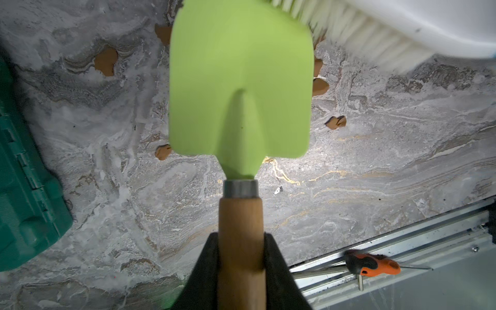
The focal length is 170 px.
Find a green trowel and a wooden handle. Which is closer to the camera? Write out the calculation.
Green trowel: pixel (241, 49), depth: about 9.3 cm
Wooden handle: pixel (241, 272), depth: about 6.9 cm
Depths: 6.9 < 9.3
Answer: wooden handle
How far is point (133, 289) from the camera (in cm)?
25.4
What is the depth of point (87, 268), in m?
0.240
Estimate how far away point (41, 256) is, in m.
0.231
